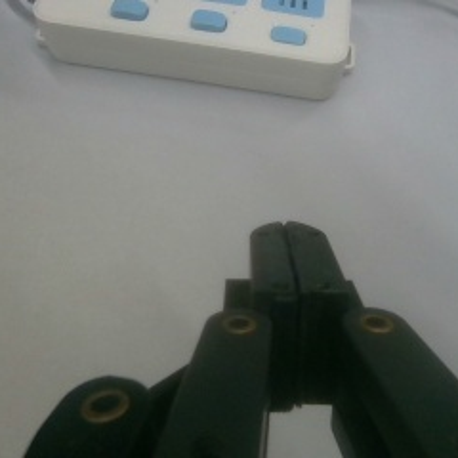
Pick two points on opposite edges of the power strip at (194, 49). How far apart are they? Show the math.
True span ~ 16.5 cm
Edge pixels: (48, 49), (352, 49)
Span in the image = 352 - 48 = 304 px
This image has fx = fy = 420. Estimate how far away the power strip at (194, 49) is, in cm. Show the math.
Distance = focal length * true span / span in the image = 420 * 16.5 / 304 = 22.8 cm
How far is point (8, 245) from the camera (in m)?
0.192
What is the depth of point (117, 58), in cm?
22.7
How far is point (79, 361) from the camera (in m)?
0.173
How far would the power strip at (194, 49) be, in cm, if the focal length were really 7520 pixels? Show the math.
Distance = focal length * true span / span in the image = 7520 * 16.5 / 304 = 408.2 cm
